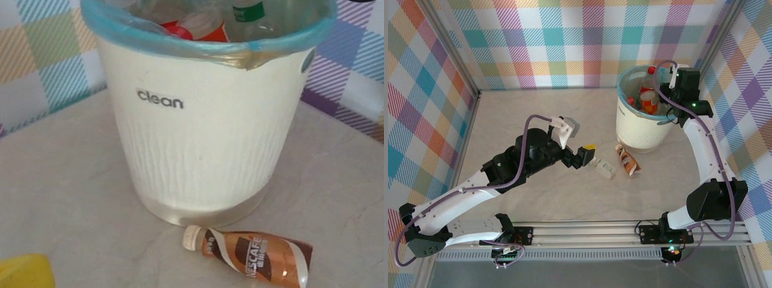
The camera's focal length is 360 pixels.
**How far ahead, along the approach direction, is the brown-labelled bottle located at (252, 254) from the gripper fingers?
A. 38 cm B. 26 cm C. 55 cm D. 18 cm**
B. 26 cm

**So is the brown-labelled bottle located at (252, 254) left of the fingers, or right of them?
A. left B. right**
B. right

